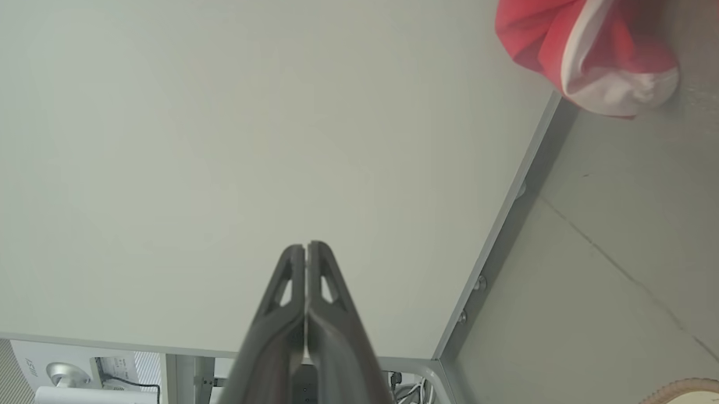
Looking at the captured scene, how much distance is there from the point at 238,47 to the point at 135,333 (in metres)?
0.674

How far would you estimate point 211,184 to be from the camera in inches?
26.81

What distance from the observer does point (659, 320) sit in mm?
560

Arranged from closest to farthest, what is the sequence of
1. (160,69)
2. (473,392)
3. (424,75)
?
(160,69) → (424,75) → (473,392)

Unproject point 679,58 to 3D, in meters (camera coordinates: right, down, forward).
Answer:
(0.155, -0.070, 0.207)

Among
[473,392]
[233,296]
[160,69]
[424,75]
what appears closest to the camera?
[160,69]

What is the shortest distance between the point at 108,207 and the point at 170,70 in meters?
0.288

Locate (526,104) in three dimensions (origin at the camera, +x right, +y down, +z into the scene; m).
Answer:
(0.288, -0.170, 0.722)

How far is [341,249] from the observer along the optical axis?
0.792 metres

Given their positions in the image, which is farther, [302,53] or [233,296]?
[233,296]

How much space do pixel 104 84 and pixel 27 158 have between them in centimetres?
20.2

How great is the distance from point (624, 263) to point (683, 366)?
159mm

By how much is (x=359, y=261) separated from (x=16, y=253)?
0.697 meters

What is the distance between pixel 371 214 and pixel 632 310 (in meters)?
0.431

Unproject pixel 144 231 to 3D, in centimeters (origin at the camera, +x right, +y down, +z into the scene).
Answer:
(-42.2, 5.7, 69.6)

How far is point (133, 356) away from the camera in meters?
1.186

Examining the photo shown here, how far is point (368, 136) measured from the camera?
696 millimetres

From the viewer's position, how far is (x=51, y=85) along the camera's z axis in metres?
0.551

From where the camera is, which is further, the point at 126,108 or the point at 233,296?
the point at 233,296

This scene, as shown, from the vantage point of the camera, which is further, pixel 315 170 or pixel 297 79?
pixel 315 170

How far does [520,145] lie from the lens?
757 millimetres

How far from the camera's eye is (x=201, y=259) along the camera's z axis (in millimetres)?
747

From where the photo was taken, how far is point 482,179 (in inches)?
30.53
